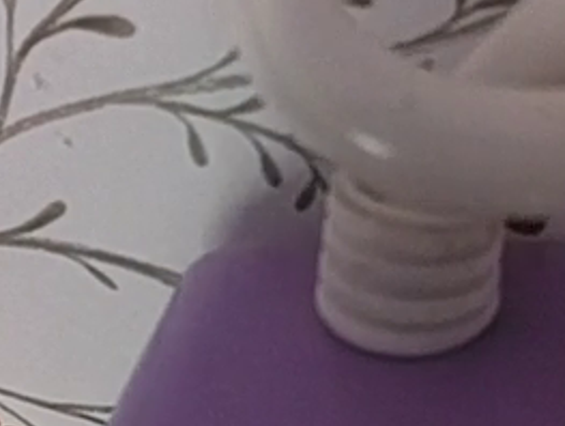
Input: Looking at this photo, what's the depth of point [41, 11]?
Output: Roughly 7.3 cm.
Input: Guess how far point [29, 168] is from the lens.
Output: 8.3 cm from the camera.
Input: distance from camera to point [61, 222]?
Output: I'd say 8.5 cm.
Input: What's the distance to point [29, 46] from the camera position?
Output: That's 7.6 cm.
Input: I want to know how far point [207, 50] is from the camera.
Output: Roughly 6.9 cm from the viewpoint.
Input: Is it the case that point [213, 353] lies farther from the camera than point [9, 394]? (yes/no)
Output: No.
